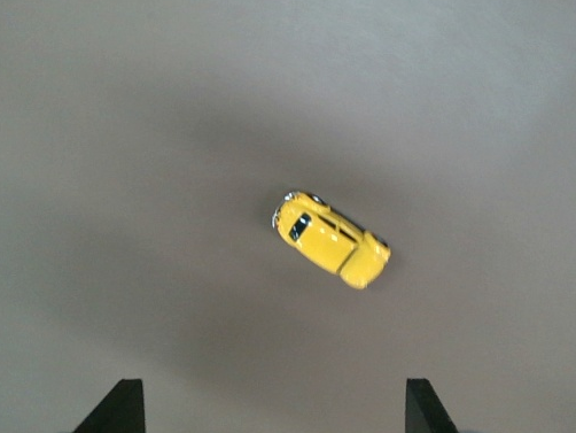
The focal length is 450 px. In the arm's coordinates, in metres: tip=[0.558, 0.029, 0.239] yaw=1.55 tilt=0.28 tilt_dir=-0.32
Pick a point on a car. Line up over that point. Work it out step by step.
Car: at (329, 240)
Where the gripper would land: (315, 193)
Gap right in the picture ~ 0.013 m
Gap up in the picture ~ -0.032 m
Picture right, in the arm's axes = (cos(yaw), sin(yaw)) = (cos(1.55), sin(1.55)) = (0.021, 1.000)
Picture up, in the arm's axes = (-sin(yaw), cos(yaw)) = (-1.000, 0.021)
Move = gap right * picture right + gap up * picture up = 0.013 * (0.021, 1.000) + (-0.032) * (-1.000, 0.021) = (0.032, 0.012) m
Goal = tip + move = (0.558, 0.029) + (0.032, 0.012) = (0.590, 0.041) m
Distance to move = sqrt(0.032**2 + 0.012**2) = 0.034 m
Lined up already (within 0.02 m)? 0.034 >= 0.02, so no
